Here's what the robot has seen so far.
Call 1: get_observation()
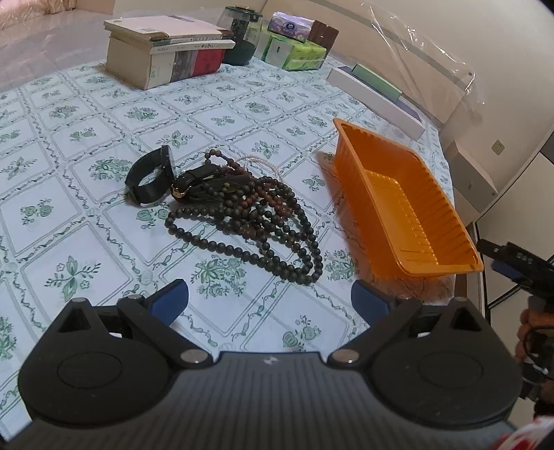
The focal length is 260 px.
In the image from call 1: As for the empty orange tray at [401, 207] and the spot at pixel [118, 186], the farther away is the empty orange tray at [401, 207].
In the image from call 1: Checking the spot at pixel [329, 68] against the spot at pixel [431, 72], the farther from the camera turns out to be the spot at pixel [431, 72].
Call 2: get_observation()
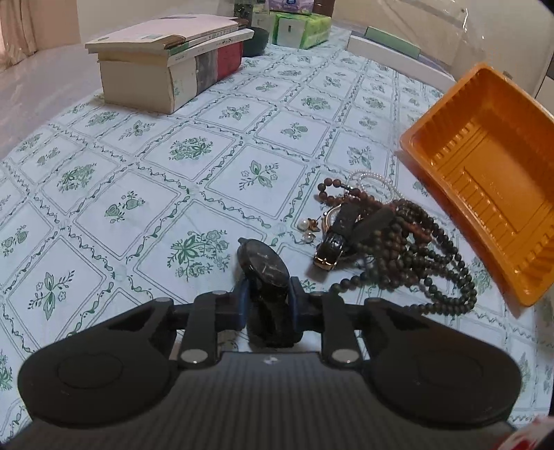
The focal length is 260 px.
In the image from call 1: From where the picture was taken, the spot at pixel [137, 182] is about 0.23 m away.
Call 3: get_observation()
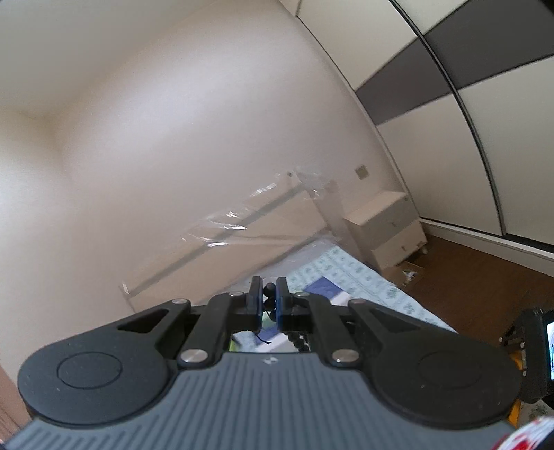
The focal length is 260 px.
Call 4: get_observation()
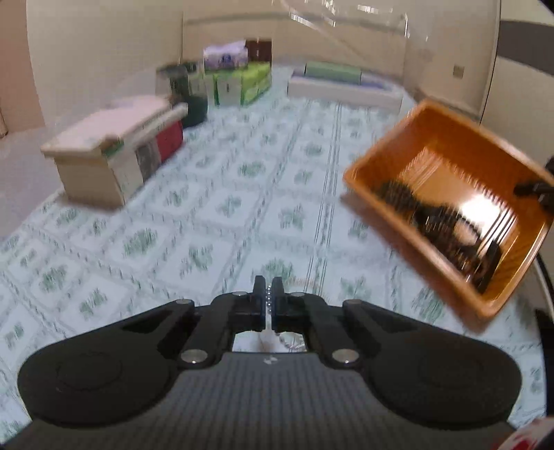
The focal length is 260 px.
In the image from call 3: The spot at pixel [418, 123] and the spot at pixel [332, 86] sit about 0.73 m from each other.
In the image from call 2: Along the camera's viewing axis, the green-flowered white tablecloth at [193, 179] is 0.23 m out.
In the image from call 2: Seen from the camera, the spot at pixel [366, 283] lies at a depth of 0.18 m.
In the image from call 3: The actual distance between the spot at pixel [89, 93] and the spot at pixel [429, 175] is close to 2.62 m.
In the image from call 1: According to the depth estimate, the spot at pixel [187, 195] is 0.24 m from the camera.
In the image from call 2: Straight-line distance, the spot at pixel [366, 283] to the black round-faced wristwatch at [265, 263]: 0.09 m.
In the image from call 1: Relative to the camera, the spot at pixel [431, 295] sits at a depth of 0.30 m.
